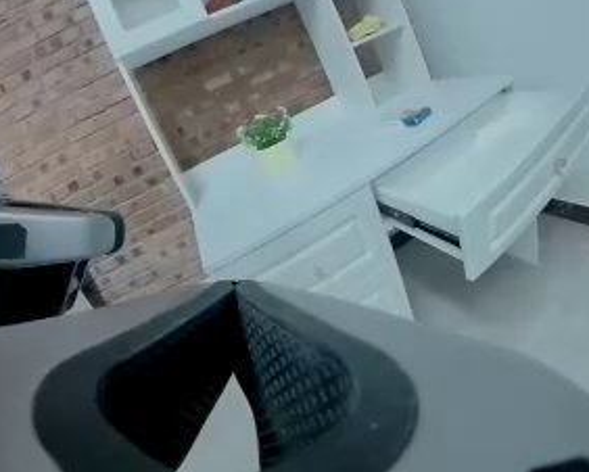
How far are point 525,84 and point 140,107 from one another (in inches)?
55.02

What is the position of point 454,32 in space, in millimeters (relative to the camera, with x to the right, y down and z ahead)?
(739, -821, 1135)

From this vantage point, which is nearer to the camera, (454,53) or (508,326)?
(508,326)

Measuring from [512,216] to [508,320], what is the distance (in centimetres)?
70.6

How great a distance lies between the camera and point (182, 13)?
2.246 ft

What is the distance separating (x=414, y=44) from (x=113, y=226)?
1.219 m

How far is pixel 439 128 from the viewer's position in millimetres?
736

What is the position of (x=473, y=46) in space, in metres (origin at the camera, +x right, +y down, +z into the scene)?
(0.796, -0.732, 1.114)

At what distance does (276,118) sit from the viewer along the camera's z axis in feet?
3.107

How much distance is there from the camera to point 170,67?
991 millimetres

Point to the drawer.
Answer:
(498, 168)

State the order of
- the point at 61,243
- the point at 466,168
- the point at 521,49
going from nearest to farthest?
the point at 61,243 < the point at 466,168 < the point at 521,49

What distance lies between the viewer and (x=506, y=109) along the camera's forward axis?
2.787 ft

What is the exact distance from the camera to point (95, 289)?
1.208 meters

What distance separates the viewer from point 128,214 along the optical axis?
1.145 metres

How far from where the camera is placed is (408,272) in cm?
145.1

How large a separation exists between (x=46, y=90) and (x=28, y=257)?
117.1 centimetres

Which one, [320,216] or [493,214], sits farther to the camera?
[320,216]
